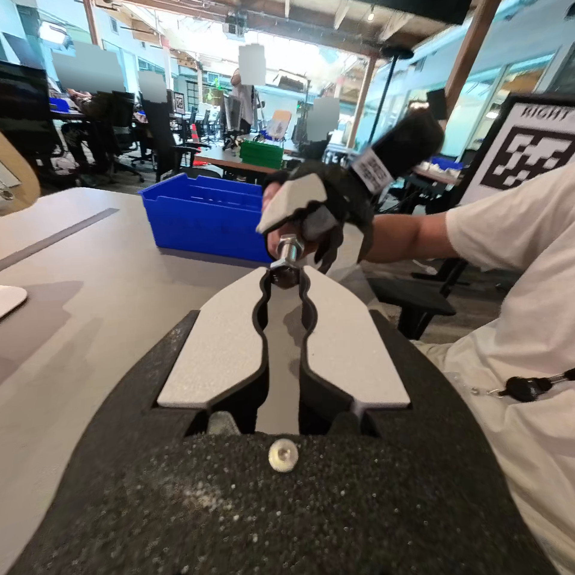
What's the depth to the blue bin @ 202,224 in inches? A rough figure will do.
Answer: The image puts the blue bin @ 202,224 at a depth of 17 inches.
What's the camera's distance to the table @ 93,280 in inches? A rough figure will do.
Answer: The table @ 93,280 is at a depth of 14 inches.
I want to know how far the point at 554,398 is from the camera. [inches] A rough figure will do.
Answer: The point at 554,398 appears at a camera distance of 12 inches.
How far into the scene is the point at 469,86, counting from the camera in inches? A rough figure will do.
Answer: From the lens, the point at 469,86 is about 165 inches away.
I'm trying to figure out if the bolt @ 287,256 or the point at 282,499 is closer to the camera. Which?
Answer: Checking the bolt @ 287,256 against the point at 282,499, the one with less depth is the point at 282,499.
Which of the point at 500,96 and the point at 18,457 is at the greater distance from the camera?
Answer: Given the point at 500,96 and the point at 18,457, the farther one from the lens is the point at 500,96.
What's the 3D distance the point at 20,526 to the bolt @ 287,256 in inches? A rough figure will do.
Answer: The Euclidean distance from the point at 20,526 to the bolt @ 287,256 measures 9 inches.
